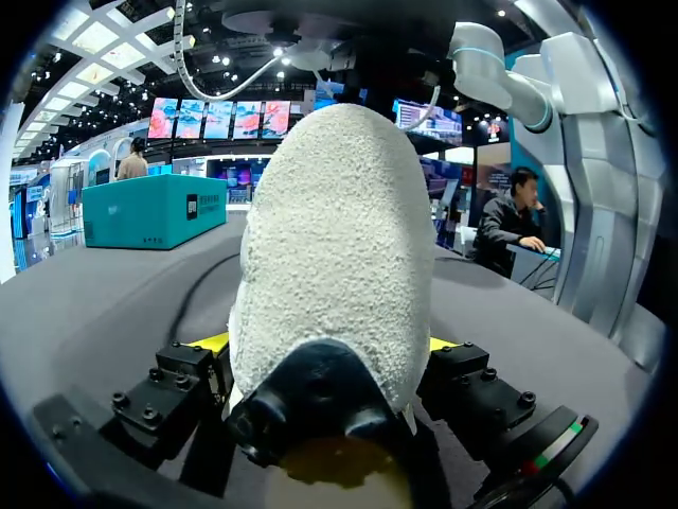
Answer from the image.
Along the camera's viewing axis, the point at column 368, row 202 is 7 centimeters out.
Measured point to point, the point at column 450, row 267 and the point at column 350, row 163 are 37 centimeters apart.
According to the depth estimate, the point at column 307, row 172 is 7 centimeters from the camera.
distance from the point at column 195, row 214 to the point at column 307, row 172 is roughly 48 centimeters
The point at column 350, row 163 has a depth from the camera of 7 centimeters.
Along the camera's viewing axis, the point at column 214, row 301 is 19 centimeters out.
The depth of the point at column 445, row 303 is 23 centimeters.
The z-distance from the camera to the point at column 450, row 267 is 37 centimeters.
